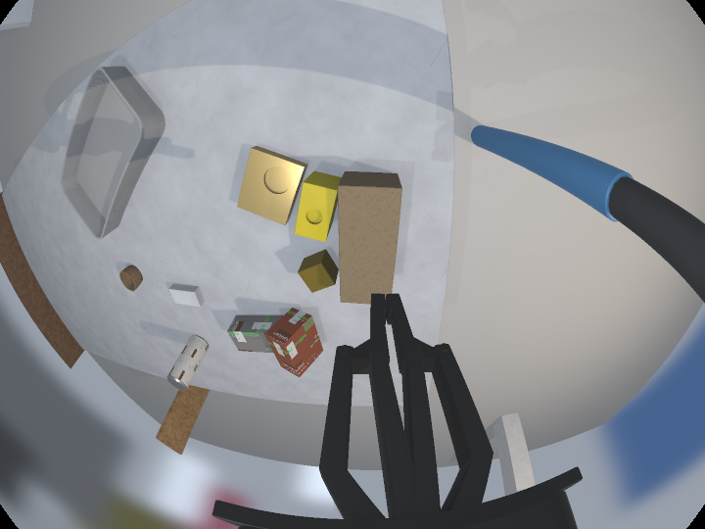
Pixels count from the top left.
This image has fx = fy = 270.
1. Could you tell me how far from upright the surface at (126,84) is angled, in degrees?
Around 0°
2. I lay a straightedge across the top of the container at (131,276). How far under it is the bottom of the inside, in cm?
Around 2.9 cm
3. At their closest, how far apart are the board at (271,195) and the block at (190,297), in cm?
Around 21.8 cm
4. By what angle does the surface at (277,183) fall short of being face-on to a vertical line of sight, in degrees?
Around 0°
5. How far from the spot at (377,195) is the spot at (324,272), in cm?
Around 14.3 cm
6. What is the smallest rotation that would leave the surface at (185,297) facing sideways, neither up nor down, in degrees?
Around 90°
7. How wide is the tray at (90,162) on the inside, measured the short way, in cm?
Around 17.4 cm
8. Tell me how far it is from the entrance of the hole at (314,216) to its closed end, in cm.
Around 0.5 cm
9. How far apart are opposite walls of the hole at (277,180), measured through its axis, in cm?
Around 3.8 cm
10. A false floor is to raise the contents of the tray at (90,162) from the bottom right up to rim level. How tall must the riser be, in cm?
Around 4.8 cm
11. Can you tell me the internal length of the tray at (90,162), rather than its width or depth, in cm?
Around 29.0 cm
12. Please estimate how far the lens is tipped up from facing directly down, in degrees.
Around 33°
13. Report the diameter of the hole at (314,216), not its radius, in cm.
Around 2.0 cm
